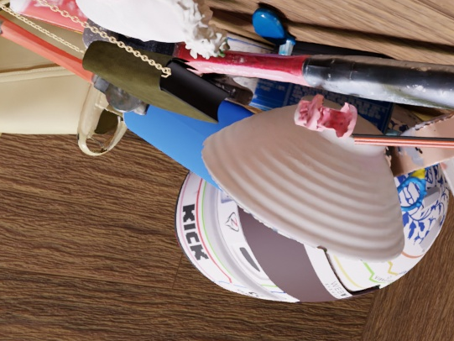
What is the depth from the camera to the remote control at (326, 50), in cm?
56.9
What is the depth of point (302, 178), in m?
0.56
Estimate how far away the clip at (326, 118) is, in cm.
46.0
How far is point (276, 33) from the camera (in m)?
0.50
